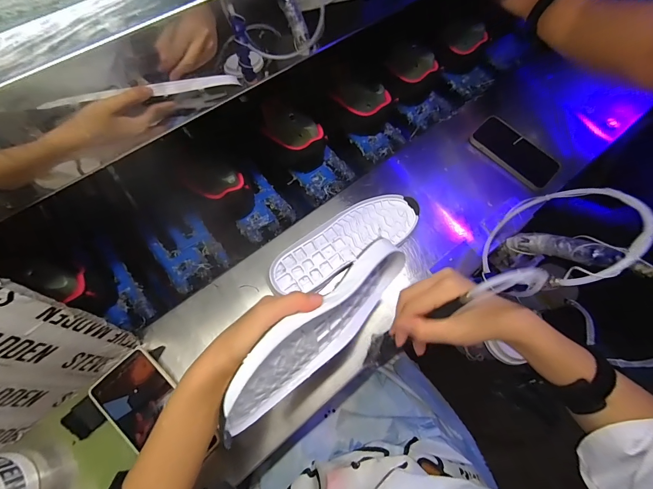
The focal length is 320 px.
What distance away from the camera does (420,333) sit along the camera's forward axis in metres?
0.31

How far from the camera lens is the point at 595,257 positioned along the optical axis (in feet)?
1.35

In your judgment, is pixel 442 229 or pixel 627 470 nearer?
pixel 627 470

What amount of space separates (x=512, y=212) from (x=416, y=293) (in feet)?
0.94

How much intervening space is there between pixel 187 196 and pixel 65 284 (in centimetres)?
22.1

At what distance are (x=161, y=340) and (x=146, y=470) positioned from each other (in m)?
0.22

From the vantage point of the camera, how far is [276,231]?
571 mm

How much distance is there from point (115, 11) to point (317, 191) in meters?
0.41

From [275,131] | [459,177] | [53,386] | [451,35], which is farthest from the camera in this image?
[451,35]

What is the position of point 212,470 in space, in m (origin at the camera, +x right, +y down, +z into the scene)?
(-0.175, 0.348, 0.497)

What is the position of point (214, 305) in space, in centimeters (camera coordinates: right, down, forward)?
(-16.8, 9.2, 48.5)

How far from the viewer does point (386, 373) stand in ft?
1.83

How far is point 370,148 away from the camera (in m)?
0.65

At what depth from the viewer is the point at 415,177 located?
59.2 cm

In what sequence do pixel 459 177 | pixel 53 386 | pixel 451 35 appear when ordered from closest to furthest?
1. pixel 53 386
2. pixel 459 177
3. pixel 451 35

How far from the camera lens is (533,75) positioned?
62.2cm

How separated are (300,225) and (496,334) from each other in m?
0.33

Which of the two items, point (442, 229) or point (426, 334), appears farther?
point (442, 229)

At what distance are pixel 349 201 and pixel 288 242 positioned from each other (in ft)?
0.42

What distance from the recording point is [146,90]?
1.350 feet

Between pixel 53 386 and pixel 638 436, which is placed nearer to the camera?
pixel 638 436

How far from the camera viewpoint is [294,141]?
1.809ft

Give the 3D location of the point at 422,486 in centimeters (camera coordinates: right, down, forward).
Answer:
(9.4, 23.7, 31.7)
